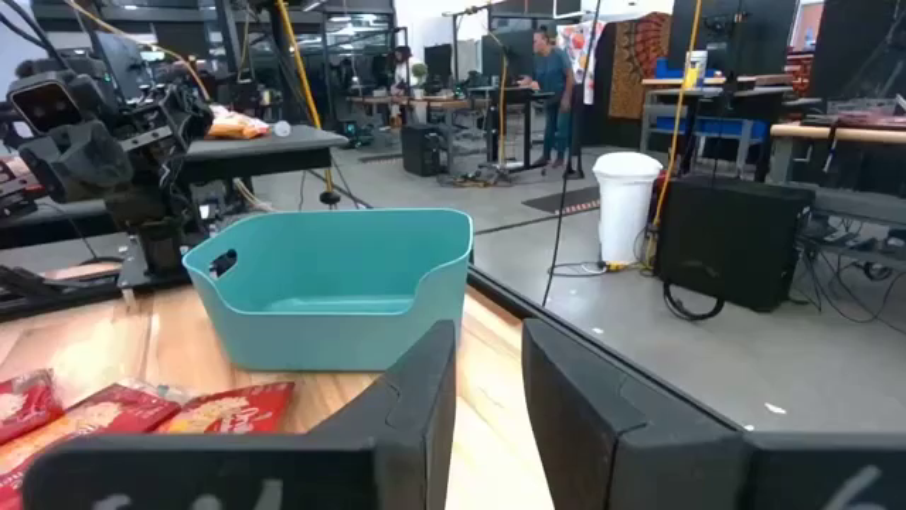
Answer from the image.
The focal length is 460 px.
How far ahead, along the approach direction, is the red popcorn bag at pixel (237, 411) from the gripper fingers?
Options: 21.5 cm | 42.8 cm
21.5 cm
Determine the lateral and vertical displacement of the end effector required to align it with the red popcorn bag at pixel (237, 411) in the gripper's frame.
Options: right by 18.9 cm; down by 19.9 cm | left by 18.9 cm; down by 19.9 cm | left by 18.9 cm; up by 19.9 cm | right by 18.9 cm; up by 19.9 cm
left by 18.9 cm; down by 19.9 cm
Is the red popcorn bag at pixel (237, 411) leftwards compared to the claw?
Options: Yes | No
Yes
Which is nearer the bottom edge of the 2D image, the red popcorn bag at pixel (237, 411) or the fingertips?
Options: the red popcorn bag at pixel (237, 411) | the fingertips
the red popcorn bag at pixel (237, 411)
